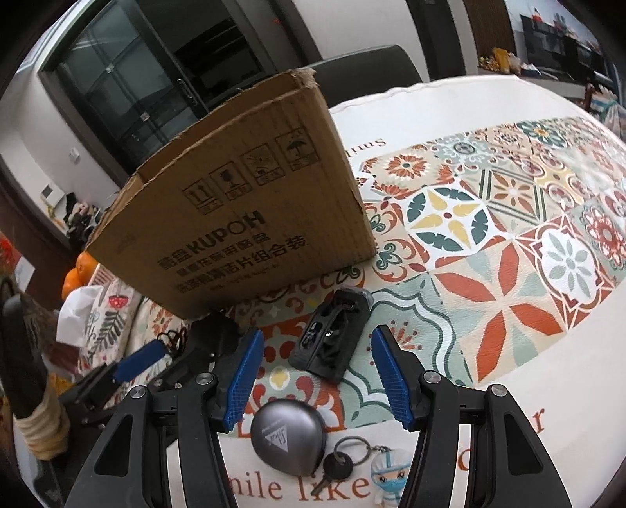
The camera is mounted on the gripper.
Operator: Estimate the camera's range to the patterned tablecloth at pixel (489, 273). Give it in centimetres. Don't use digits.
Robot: Sixteen centimetres.
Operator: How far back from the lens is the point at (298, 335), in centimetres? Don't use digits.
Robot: Nineteen centimetres.
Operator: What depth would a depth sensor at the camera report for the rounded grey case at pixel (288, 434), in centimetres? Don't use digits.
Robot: Twelve centimetres.
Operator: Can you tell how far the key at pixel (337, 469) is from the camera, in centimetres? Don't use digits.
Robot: Twelve centimetres.
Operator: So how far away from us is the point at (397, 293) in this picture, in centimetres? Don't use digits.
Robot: Eighteen centimetres.
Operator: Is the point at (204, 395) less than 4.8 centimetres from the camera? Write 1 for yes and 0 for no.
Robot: 0
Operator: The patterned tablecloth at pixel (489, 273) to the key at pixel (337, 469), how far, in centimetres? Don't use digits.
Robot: Eighteen centimetres.
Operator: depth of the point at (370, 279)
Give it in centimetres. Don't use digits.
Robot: Twenty centimetres.
